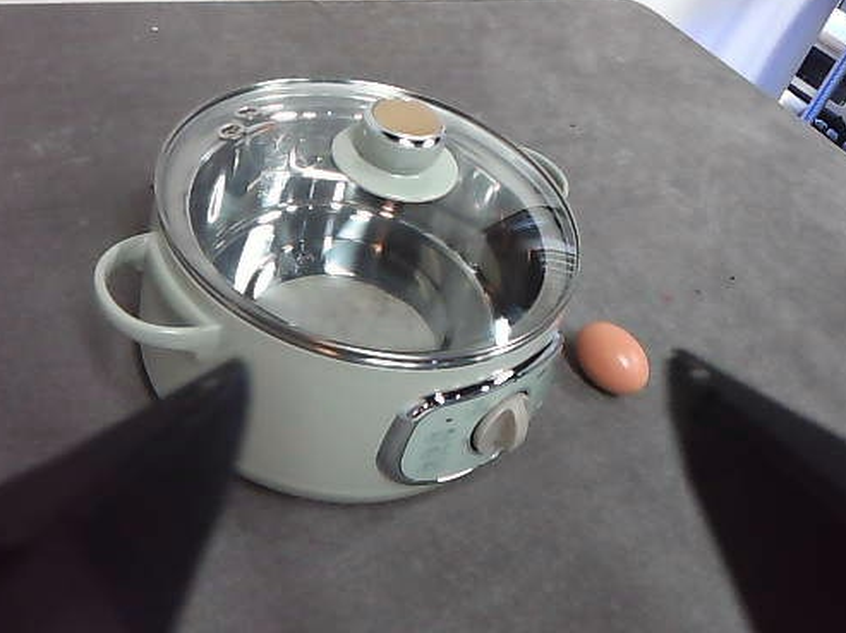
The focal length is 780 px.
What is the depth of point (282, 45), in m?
0.800
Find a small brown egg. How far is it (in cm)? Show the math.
Pixel: (611, 357)
Edge pixels: (582, 328), (643, 389)
Span in pixels = sqrt((643 - 582)**2 + (389 - 328)**2) = 86 px
Actual span ~ 6.0 cm
Depth = focal length * actual span / span in pixels = 780 * 6.0 / 86 = 54.4 cm
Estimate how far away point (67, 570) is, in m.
0.082
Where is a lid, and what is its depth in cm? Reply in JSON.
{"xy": [349, 213], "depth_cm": 52.0}
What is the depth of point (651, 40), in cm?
110.0
